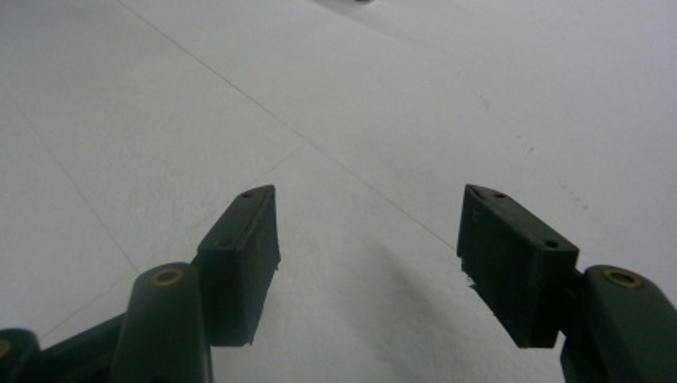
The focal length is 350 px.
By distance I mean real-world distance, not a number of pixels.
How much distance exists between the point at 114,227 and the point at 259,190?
90 millimetres

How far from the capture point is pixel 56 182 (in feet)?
0.53

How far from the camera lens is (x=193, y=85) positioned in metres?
0.20

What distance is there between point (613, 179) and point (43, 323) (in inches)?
9.56

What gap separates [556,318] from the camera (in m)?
0.07

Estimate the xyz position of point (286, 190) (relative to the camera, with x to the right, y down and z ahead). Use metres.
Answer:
(-0.023, 0.000, 0.157)

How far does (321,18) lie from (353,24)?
0.02m

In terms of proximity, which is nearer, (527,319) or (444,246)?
(527,319)

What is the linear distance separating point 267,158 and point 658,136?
197 mm

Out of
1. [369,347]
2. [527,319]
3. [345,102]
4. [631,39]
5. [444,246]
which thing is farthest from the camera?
[631,39]

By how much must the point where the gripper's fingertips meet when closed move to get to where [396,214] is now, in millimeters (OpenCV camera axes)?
(16, 4, 37)

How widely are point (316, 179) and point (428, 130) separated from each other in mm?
64

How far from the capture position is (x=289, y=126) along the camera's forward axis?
17.9 centimetres

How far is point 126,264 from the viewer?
138 mm

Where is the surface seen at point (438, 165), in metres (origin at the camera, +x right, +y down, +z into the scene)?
(0.048, -0.012, 0.165)

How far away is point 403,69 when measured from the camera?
0.20 m

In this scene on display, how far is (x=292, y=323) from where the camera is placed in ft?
0.41

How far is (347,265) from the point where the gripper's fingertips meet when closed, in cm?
3.4

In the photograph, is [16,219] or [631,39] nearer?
[16,219]

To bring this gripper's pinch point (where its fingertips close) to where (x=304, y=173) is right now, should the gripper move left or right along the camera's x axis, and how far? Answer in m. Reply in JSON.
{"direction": "left", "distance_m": 0.025}

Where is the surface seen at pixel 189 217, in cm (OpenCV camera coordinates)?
(-6.4, 1.2, 14.9)

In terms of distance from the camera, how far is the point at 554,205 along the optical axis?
15.2cm

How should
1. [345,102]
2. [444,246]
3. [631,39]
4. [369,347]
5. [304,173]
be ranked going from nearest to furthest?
1. [369,347]
2. [444,246]
3. [304,173]
4. [345,102]
5. [631,39]

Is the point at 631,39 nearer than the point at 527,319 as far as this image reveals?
No

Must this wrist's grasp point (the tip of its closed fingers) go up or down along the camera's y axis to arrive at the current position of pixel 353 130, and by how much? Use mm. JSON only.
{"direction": "up", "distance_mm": 38}

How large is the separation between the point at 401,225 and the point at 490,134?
73 millimetres

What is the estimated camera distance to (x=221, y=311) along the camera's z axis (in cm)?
7.1
